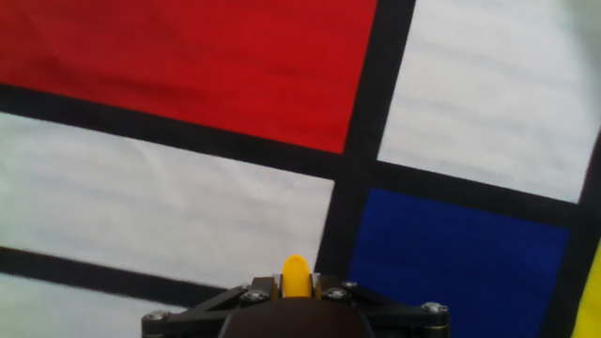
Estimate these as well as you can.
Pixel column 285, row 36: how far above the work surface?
0.0 centimetres
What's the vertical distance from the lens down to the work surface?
30.7 centimetres
